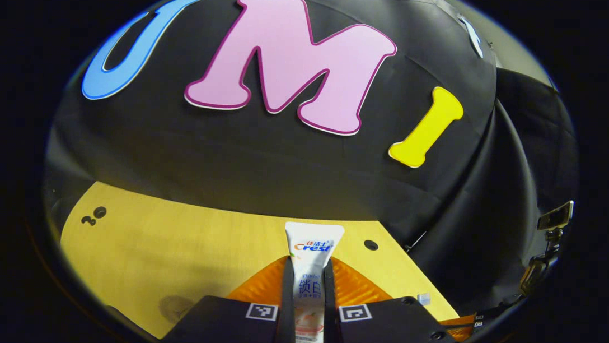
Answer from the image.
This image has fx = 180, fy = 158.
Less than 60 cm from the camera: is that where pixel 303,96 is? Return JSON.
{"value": true}
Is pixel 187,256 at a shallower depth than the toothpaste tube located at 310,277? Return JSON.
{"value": false}
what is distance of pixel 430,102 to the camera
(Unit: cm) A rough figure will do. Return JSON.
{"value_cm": 37}
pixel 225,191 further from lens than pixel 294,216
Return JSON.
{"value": false}
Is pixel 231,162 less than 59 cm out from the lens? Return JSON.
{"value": true}
